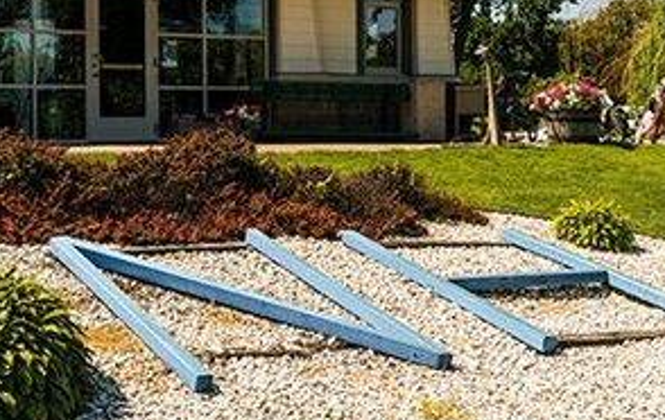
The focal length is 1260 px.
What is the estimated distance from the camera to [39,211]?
8.50 m

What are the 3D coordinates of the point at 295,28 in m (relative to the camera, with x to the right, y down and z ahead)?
(-0.53, -2.59, 17.82)

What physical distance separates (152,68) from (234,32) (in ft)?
4.24

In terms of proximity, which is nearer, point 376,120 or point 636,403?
point 636,403

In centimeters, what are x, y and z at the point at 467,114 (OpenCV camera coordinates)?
(210, -150, 1958)

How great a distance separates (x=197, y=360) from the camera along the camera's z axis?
248 inches

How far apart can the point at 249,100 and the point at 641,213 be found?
7818mm

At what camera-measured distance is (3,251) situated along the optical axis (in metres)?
7.85

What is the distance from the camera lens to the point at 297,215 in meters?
9.11

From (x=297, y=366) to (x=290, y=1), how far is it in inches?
470

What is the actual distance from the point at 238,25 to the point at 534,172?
6.27 metres

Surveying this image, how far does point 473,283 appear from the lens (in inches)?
318

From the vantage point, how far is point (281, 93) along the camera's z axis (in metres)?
17.5

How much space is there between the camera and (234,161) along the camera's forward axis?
955 cm

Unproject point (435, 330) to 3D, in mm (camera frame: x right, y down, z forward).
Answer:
(589, 690, 7275)

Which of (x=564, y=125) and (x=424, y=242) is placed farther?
(x=564, y=125)

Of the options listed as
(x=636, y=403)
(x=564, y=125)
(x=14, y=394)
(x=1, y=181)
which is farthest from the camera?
(x=564, y=125)

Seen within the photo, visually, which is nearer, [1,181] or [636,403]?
[636,403]

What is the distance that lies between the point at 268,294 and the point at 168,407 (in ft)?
6.64

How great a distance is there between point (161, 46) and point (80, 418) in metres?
12.5

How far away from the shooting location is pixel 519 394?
20.6ft

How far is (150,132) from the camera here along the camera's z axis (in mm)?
17460

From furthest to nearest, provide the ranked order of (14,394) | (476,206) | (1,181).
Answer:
(476,206)
(1,181)
(14,394)
